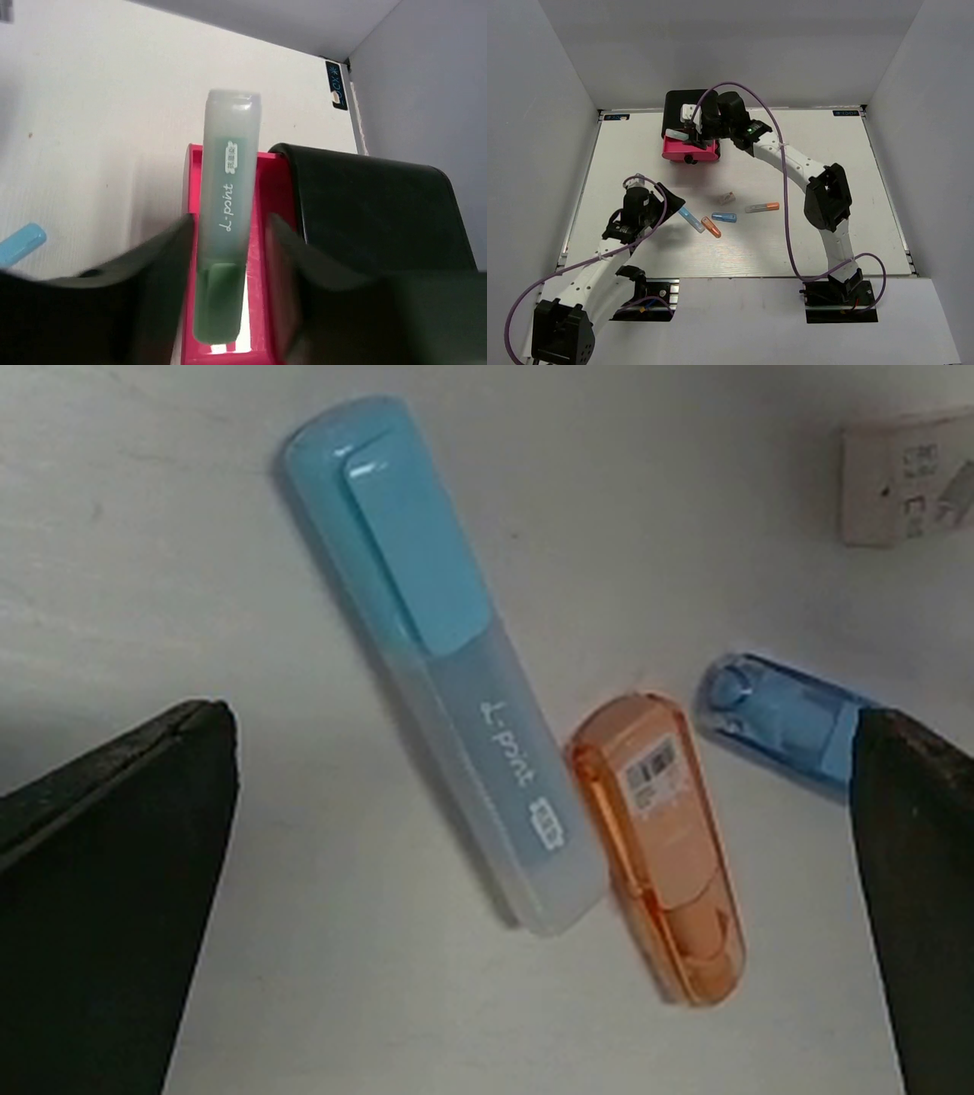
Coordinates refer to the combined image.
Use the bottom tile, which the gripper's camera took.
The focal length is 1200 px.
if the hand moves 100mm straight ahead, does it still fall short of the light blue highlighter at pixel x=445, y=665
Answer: no
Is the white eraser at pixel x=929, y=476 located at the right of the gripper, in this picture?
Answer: yes
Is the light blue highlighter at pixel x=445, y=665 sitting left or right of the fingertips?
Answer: left
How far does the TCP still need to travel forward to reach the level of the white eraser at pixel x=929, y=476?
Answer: around 0.130m
